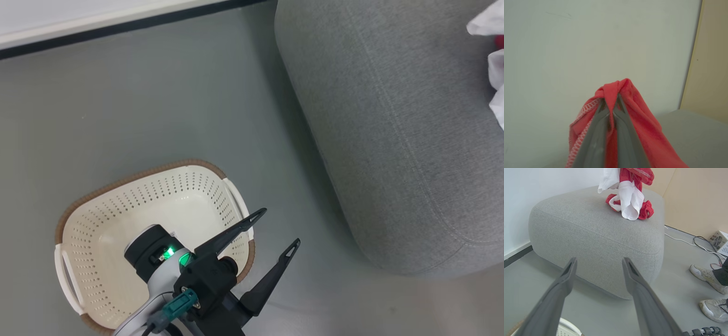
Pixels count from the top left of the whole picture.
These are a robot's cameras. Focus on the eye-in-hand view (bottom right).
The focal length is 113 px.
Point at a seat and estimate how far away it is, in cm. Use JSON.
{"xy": [599, 231], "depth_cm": 38.2}
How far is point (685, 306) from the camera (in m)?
0.600
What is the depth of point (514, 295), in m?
0.475
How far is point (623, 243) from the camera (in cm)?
36.7
